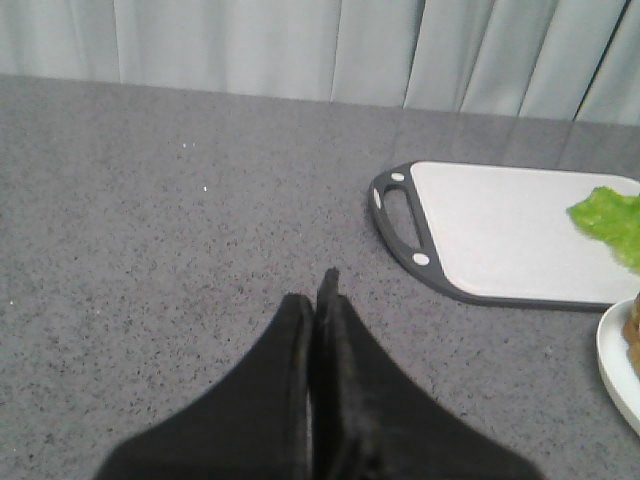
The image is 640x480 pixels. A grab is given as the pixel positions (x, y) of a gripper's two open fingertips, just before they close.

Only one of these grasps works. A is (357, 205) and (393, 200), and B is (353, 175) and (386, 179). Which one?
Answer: A

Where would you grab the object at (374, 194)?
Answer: [[358, 208], [392, 210]]

